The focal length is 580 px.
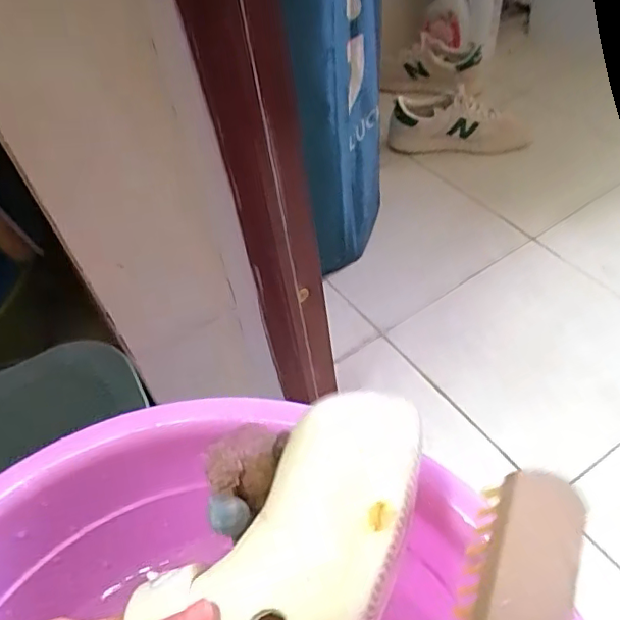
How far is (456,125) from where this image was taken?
1.05 metres

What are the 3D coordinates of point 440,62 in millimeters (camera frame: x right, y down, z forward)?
(263, -500, 1166)

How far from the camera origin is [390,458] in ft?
0.78

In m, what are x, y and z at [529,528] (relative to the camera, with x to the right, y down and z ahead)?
(0.080, 0.079, 0.209)

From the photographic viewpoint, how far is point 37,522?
37.0cm

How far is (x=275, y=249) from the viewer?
474 millimetres

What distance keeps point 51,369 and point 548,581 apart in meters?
0.56

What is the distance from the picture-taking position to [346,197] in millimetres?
817

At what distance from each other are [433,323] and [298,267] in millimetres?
359

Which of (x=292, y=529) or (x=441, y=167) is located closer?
(x=292, y=529)

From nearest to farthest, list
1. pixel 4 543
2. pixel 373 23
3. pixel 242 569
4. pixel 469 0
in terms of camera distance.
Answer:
pixel 242 569 < pixel 4 543 < pixel 373 23 < pixel 469 0

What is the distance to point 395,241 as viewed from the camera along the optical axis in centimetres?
97.4

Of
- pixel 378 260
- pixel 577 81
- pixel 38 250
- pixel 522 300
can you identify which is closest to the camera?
pixel 38 250

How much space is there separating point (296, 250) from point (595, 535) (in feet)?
1.44

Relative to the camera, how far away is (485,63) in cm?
125.4

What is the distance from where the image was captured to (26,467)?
1.187 ft

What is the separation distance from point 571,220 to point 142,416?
0.79 meters

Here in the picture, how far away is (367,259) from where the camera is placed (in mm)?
946

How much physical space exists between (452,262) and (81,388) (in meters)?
0.59

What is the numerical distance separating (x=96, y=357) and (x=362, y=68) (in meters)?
0.47

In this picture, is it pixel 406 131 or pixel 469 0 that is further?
pixel 469 0

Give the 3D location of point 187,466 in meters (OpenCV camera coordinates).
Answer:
(-0.084, 0.108, 0.397)

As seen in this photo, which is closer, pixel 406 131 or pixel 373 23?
pixel 373 23
